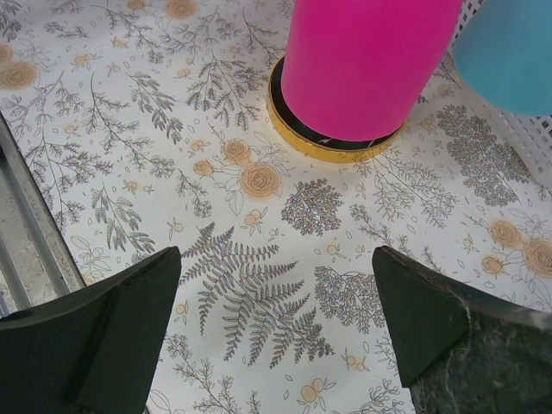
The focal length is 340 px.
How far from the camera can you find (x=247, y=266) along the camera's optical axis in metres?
0.303

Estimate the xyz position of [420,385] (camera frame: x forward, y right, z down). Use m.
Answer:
(0.103, 0.043, 0.053)

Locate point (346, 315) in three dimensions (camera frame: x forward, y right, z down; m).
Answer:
(0.293, 0.058, 0.091)

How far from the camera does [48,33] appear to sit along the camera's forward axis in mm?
389

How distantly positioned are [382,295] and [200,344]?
18.8 cm

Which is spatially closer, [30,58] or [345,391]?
[345,391]

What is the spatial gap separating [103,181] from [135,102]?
9.7cm

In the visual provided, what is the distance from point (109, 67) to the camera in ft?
1.234

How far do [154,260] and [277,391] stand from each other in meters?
0.194

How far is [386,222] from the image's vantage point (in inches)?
12.96

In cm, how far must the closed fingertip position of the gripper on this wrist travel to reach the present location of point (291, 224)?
17.2

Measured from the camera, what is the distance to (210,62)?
39.0 centimetres

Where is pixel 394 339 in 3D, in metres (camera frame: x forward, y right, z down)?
(0.125, 0.043, 0.048)

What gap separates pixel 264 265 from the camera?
30.4cm

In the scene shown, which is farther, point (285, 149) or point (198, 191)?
point (285, 149)

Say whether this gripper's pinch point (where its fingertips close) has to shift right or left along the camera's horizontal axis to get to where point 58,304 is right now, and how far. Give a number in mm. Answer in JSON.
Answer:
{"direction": "left", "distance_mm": 55}

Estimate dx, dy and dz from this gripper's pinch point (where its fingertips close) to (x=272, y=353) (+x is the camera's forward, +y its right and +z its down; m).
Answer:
(0.127, -0.004, 0.098)

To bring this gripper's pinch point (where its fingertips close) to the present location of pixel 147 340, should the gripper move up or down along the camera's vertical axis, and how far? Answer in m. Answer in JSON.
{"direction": "down", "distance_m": 0.025}

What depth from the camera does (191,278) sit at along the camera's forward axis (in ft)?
0.968

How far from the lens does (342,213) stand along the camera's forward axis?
0.329 m

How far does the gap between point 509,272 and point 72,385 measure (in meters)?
0.362

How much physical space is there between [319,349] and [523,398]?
0.762ft

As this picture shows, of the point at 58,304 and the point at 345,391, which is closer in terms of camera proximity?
the point at 58,304

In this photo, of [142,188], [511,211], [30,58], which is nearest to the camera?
[142,188]

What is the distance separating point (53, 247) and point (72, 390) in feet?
0.892

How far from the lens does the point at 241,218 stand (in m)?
0.320

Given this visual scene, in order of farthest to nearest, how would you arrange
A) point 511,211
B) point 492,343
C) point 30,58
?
point 30,58
point 511,211
point 492,343
